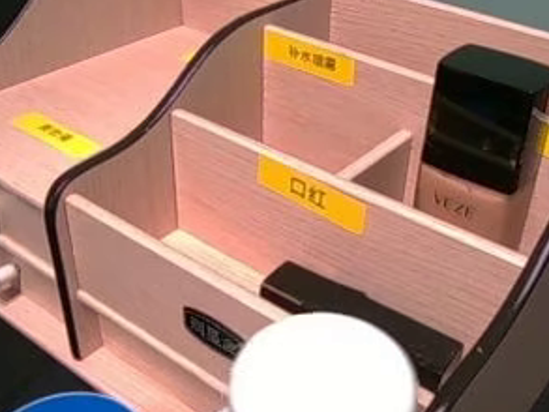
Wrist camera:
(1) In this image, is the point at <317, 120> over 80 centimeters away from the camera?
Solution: No.
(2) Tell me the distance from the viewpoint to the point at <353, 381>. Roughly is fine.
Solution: 15 centimeters.
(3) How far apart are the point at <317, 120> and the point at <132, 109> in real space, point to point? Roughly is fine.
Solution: 9 centimeters.
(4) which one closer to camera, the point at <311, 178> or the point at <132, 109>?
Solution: The point at <311, 178>.
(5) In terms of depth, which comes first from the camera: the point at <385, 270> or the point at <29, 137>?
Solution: The point at <385, 270>.
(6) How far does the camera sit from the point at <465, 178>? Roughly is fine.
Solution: 26 centimeters.
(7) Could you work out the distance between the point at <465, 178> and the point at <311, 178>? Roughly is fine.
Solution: 6 centimeters.
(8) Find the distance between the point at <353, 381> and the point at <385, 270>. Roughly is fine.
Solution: 12 centimeters.
